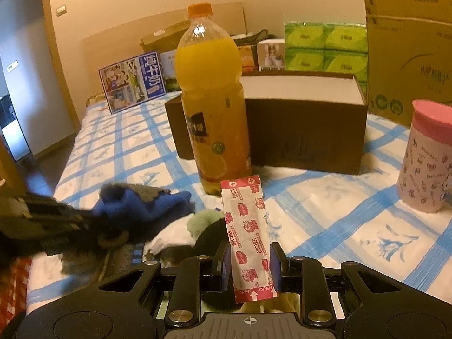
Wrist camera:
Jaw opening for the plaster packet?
0.024 m
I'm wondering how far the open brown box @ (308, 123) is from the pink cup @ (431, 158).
0.182 m
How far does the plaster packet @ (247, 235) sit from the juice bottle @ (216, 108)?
0.192 m
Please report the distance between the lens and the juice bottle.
0.278 m
